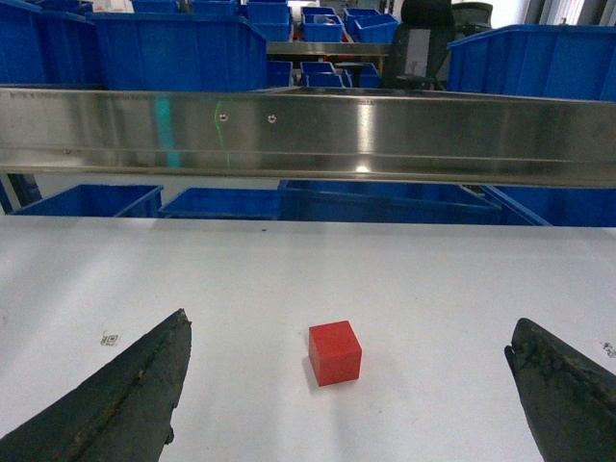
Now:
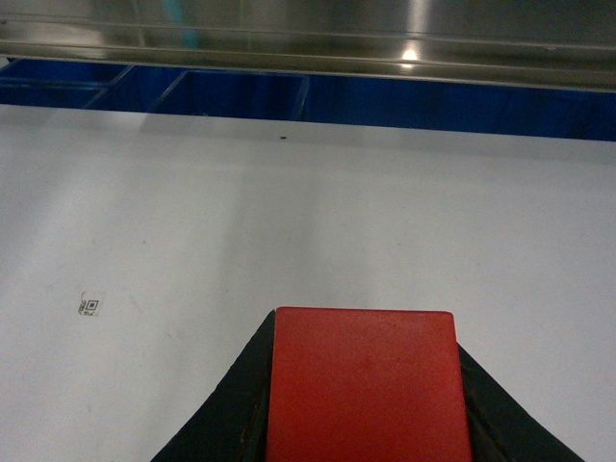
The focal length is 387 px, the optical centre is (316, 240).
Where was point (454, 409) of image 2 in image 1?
on the gripper
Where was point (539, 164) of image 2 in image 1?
[454, 240]
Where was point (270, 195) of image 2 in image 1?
[256, 264]
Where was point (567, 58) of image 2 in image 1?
[450, 165]
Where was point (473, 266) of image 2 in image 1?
[412, 301]
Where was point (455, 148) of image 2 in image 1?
[393, 233]
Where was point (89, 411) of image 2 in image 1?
hidden
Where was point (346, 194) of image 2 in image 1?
[314, 262]
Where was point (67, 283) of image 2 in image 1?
[91, 325]
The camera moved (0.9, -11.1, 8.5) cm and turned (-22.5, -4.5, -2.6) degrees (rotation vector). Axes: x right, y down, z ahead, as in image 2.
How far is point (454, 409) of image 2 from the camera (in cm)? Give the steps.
Same point in image 1: it moves with the camera, so can't triangulate
Depth by eye ≈ 7.3 cm
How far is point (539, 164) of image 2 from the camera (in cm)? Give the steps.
Same point in image 1: (454, 240)
Lens distortion: small
With the camera's turn undone = (454, 240) rotated by (22.5, 4.5, 2.6) degrees = (506, 85)
Disparity in y = 85 − 164 = -79 px
Pixels from centre = 85 − 240 = -155 px
Depth = (focal length × move down − pixels from centre × move ahead) / disparity = (387 × (-11.1) − (-155) × 8.5) / (-79) = (-4295.7 − (-1317.5)) / (-79) = -2978.2 / (-79) = 37.7 cm
